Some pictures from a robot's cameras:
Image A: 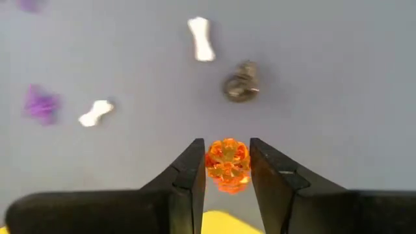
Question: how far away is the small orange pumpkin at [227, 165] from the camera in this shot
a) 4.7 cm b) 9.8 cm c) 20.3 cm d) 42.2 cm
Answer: b

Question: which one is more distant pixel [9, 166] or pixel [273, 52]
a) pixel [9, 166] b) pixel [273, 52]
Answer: a

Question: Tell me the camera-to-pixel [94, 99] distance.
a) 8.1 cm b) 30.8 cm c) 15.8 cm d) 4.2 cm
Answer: c

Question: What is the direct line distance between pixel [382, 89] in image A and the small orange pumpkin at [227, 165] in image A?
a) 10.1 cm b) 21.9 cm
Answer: a

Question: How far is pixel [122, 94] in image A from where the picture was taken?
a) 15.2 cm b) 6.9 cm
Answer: a

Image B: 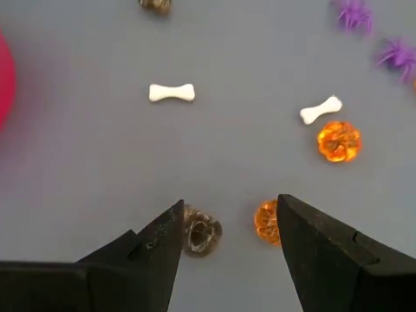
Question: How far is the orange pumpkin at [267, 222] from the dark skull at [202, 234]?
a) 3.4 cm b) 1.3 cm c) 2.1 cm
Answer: a

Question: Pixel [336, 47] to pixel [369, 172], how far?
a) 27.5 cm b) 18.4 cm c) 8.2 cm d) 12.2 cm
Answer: c

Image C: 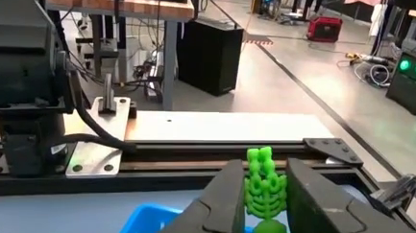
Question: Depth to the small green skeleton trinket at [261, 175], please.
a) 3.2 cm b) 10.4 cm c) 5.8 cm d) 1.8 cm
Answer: b

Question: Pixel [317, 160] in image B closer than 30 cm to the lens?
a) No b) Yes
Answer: b

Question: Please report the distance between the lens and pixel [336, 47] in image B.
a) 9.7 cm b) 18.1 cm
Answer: b

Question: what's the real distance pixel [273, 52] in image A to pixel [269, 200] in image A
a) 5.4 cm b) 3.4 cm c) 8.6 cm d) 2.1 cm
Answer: c

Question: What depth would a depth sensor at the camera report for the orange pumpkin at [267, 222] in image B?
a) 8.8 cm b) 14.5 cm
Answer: b

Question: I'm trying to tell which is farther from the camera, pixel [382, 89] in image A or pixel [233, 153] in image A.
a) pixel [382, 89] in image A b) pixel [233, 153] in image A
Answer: a

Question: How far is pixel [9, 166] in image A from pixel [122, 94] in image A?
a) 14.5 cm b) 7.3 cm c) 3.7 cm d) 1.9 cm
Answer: a

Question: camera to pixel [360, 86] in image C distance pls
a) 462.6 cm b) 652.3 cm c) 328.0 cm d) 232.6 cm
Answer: c

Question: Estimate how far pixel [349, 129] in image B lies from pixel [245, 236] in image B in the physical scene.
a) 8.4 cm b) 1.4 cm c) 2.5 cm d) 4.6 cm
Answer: a

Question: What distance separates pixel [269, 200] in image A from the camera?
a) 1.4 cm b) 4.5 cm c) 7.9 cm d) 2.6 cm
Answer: c

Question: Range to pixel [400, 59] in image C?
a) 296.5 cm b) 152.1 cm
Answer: a

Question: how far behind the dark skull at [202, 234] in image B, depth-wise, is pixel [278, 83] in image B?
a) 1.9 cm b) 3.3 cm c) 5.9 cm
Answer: b

